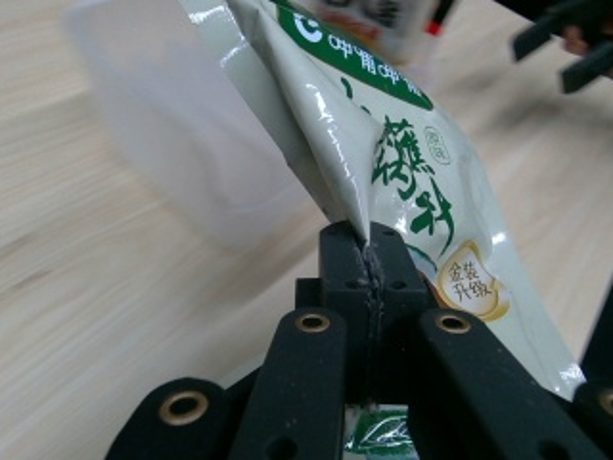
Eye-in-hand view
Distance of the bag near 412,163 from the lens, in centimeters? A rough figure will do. Roughly 14 centimeters.
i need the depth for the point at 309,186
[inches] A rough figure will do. Roughly 5 inches.
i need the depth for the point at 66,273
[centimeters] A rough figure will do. Roughly 23 centimeters.
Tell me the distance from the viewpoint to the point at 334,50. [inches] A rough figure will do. Roughly 5 inches.
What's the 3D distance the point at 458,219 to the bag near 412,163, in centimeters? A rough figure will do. Roughly 3 centimeters.
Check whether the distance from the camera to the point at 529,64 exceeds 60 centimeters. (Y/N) N.
